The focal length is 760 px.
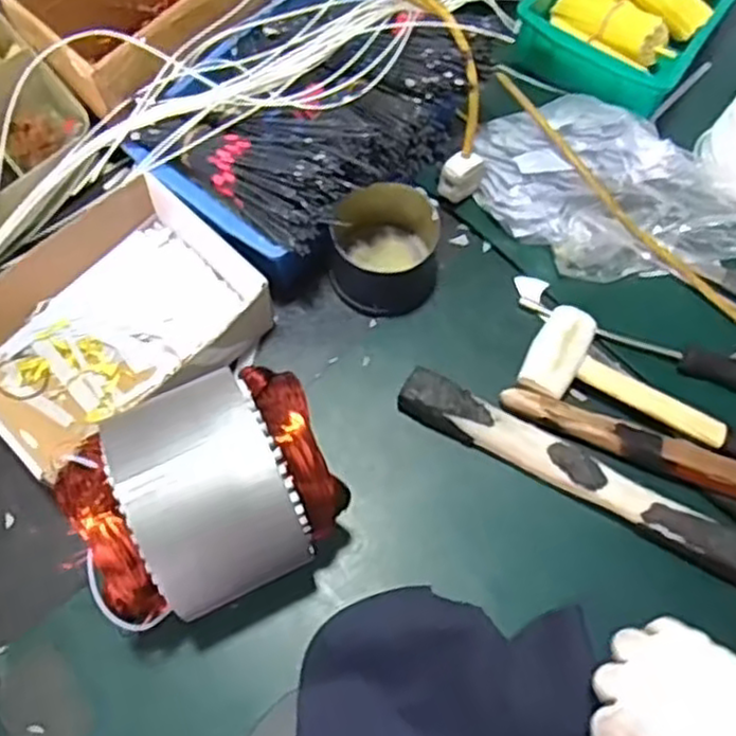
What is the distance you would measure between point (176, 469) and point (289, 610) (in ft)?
0.60

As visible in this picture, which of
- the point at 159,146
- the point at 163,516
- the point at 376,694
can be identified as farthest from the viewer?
the point at 159,146

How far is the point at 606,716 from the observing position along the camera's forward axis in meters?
0.51

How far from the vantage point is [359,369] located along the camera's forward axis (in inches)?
27.64

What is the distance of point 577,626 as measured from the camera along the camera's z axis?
607 millimetres

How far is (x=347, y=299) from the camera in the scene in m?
0.72

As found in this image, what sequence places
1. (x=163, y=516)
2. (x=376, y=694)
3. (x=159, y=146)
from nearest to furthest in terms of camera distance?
(x=163, y=516), (x=376, y=694), (x=159, y=146)

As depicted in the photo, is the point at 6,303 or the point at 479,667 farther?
the point at 6,303

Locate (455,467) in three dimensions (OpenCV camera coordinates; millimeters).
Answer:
(76, 86, 666)

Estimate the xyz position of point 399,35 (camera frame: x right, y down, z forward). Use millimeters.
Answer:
(29, -304, 685)

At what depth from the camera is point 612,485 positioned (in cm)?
63.7

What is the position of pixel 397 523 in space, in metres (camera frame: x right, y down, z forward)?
(0.025, 0.133, 0.654)

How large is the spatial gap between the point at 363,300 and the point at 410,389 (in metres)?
0.11

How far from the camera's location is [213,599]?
52.1cm

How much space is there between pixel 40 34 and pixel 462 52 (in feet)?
1.26

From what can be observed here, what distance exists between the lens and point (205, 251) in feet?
2.41

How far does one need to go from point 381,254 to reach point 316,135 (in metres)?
0.14

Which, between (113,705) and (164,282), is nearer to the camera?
(113,705)

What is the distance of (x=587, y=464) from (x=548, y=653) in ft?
0.50

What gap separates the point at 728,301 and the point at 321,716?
528 millimetres

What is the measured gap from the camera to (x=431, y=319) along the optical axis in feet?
2.39

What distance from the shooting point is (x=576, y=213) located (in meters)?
0.74

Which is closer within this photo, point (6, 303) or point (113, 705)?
point (113, 705)
